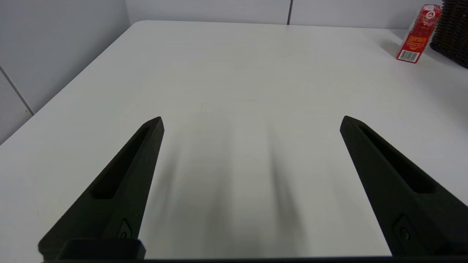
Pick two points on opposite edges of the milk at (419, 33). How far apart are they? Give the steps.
Physical size ≈ 3.4 cm
Opposite edges: (411, 29), (430, 38)
Size in the image = √((430 − 411)² + (38 − 29)²) = 21 px
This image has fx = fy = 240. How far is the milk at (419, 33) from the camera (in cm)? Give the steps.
Distance from the camera = focal length × physical size ÷ size in the image = 240 × 3.4 ÷ 21 = 38.9 cm
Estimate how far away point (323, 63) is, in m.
0.425
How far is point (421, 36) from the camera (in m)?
0.409
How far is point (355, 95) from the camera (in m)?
0.346
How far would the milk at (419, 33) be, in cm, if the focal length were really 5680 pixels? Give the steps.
Distance from the camera = focal length × physical size ÷ size in the image = 5680 × 3.4 ÷ 21 = 919.6 cm
